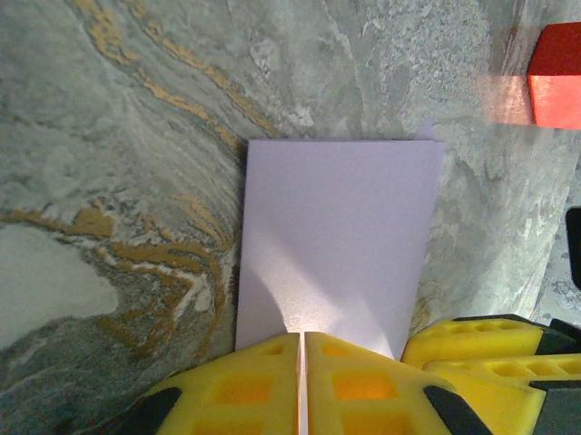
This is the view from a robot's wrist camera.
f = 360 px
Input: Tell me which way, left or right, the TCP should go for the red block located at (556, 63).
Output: Right
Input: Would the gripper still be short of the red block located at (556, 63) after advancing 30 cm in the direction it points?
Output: No
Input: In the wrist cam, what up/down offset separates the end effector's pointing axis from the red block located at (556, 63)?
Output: Up 6.5 cm
